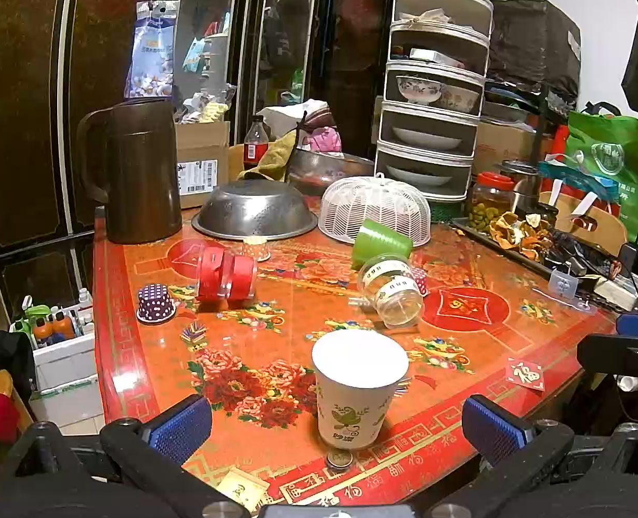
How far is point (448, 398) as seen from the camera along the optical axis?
1.141 feet

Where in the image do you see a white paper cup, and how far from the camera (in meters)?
(357, 388), 0.243 meters

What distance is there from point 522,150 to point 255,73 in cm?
93.8

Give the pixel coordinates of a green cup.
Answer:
[380,245]

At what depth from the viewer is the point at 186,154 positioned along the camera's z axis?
2.576 feet

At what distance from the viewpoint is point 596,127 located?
3.007 ft

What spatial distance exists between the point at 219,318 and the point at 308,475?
239mm

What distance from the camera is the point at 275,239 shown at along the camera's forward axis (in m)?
0.692

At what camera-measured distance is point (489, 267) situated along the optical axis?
66.0 cm

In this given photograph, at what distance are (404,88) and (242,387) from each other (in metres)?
0.695

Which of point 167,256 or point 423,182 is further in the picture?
point 423,182

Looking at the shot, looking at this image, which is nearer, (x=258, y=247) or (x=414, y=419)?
(x=414, y=419)

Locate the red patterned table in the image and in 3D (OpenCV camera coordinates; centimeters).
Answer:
(471, 326), at (20.1, 8.5, 47.6)

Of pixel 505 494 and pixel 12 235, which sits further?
pixel 12 235

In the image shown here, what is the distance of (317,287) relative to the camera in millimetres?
541

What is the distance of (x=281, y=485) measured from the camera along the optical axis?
0.827ft

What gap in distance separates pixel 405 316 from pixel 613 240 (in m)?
0.823

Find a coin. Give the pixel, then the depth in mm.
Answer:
(339, 458), 273 mm

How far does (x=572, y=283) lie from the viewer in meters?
0.583

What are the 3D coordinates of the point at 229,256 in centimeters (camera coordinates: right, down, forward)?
(-10.9, -0.4, 46.4)

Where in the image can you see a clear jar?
(393,289)

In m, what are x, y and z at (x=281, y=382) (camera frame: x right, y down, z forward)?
(-0.037, 0.117, 0.357)

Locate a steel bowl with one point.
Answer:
[256,211]
